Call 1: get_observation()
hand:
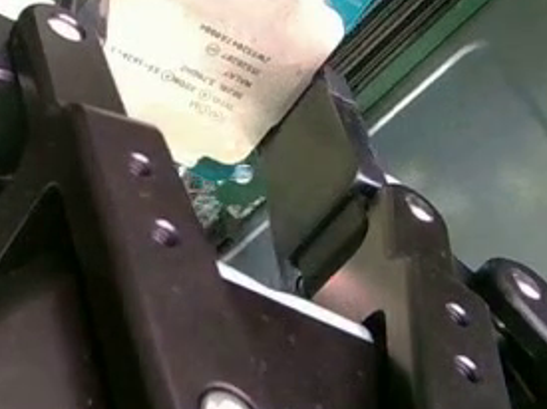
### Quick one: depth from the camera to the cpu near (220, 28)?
14.0 cm

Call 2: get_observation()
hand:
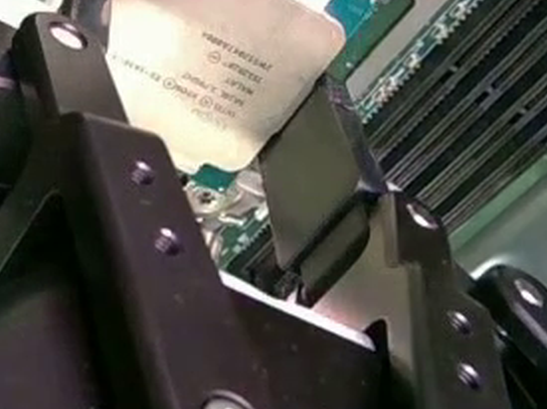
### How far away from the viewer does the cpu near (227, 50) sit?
14.5 cm

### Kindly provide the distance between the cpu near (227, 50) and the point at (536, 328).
6.8 cm

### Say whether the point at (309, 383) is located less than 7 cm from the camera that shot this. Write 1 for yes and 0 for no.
0

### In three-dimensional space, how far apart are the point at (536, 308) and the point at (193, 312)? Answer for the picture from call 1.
6.6 cm

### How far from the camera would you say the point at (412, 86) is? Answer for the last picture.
17.4 cm

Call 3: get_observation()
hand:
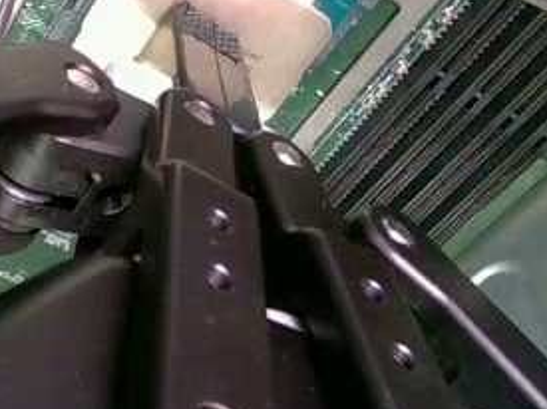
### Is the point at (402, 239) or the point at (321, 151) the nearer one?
the point at (402, 239)

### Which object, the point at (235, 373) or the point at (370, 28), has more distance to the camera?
the point at (370, 28)

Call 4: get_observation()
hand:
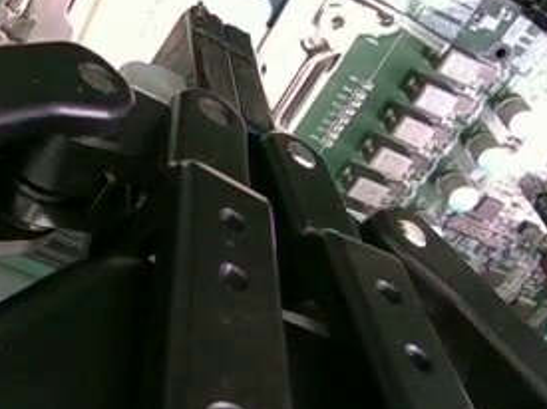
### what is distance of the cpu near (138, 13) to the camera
18.2 cm

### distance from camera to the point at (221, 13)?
18.5 cm

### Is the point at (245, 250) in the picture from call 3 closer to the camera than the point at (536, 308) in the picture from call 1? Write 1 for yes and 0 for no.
1

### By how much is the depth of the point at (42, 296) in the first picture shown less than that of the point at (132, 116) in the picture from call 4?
4.4 cm

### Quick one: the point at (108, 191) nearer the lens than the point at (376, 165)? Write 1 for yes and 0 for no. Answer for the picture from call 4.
1

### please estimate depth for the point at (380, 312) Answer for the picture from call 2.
10.7 cm

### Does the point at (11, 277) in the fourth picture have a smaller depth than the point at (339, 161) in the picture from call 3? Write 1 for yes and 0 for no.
0

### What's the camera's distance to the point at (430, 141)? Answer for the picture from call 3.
18.1 cm

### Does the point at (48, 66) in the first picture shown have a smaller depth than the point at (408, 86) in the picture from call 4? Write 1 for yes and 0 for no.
1

